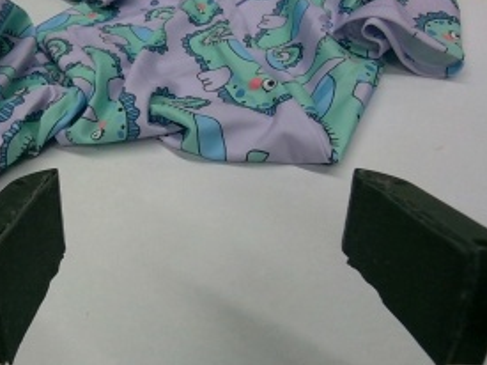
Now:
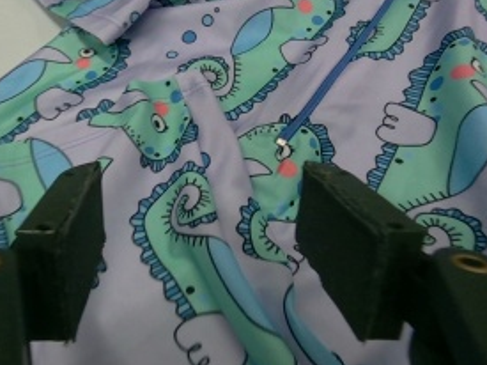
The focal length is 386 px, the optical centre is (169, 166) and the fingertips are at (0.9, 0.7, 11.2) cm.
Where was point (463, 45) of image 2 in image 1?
out of view
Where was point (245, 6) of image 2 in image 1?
out of view
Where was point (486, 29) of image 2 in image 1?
out of view
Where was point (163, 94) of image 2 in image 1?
[139, 22]
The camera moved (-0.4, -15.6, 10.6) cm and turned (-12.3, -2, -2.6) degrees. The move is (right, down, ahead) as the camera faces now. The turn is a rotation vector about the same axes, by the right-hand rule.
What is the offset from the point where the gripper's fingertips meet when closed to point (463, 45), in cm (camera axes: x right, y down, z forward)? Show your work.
In image 1: out of view, so can't triangulate
Estimated depth ≈ 16.7 cm
Right of the camera ≈ 12.9 cm
Down from the camera ≈ -5.3 cm
From the fingertips = (right, down, depth) - fingertips = (12.9, -5.3, 16.7) - (0.9, 0.7, 11.2) = (12.0, -6.0, 5.5) cm
Between the fingers? no
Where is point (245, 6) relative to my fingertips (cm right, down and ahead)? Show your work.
In image 1: out of view, so can't triangulate
Estimated depth ≈ 20.9 cm
Right of the camera = (x - centre x) × depth / focal length = (245 - 169) × 20.9 / 386 = 4.1 cm
Down from the camera = (y - centre y) × depth / focal length = (6 - 166) × 20.9 / 386 = -8.7 cm
From the fingertips = (right, down, depth) - fingertips = (4.1, -8.7, 20.9) - (0.9, 0.7, 11.2) = (3.2, -9.4, 9.7) cm
Between the fingers? no
